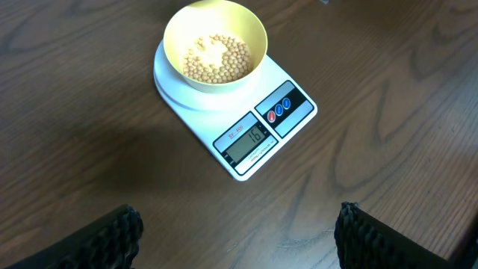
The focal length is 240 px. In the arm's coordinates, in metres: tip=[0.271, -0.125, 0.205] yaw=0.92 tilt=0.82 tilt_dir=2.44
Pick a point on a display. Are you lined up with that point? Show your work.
Display: at (248, 142)
Going straight down, the gripper lands at: (230, 224)
Error right in the picture ≈ 0.020 m
Error up in the picture ≈ 0.099 m
Picture right, in the arm's axes = (cos(yaw), sin(yaw)) = (cos(0.92), sin(0.92)) = (0.606, 0.796)
Picture up, in the arm's axes = (-sin(yaw), cos(yaw)) = (-0.796, 0.606)
Move = error right * picture right + error up * picture up = 0.020 * (0.606, 0.796) + 0.099 * (-0.796, 0.606) = (-0.067, 0.076) m
Goal = tip + move = (0.271, -0.125) + (-0.067, 0.076) = (0.204, -0.049) m
Distance to move = sqrt((-0.067)^2 + 0.076^2) = 0.101 m
Lined up (within 0.02 m)? 0.101 >= 0.02, so no
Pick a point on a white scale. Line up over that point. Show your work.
White scale: at (244, 122)
Going straight down, the gripper lands at: (230, 224)
Error right in the picture ≈ 0.015 m
Error up in the picture ≈ 0.126 m
Picture right, in the arm's axes = (cos(yaw), sin(yaw)) = (cos(0.92), sin(0.92)) = (0.606, 0.796)
Picture up, in the arm's axes = (-sin(yaw), cos(yaw)) = (-0.796, 0.606)
Move = error right * picture right + error up * picture up = 0.015 * (0.606, 0.796) + 0.126 * (-0.796, 0.606) = (-0.091, 0.088) m
Goal = tip + move = (0.271, -0.125) + (-0.091, 0.088) = (0.180, -0.037) m
Distance to move = sqrt((-0.091)^2 + 0.088^2) = 0.127 m
Lined up already (within 0.02 m)? 0.127 >= 0.02, so no
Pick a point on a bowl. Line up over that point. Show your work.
Bowl: at (211, 17)
Going straight down, the gripper lands at: (230, 224)
Error right in the picture ≈ -0.031 m
Error up in the picture ≈ 0.250 m
Picture right, in the arm's axes = (cos(yaw), sin(yaw)) = (cos(0.92), sin(0.92)) = (0.606, 0.796)
Picture up, in the arm's axes = (-sin(yaw), cos(yaw)) = (-0.796, 0.606)
Move = error right * picture right + error up * picture up = -0.031 * (0.606, 0.796) + 0.250 * (-0.796, 0.606) = (-0.218, 0.127) m
Goal = tip + move = (0.271, -0.125) + (-0.218, 0.127) = (0.053, 0.002) m
Distance to move = sqrt((-0.218)^2 + 0.127^2) = 0.252 m
Lined up already (within 0.02 m)? 0.252 >= 0.02, so no
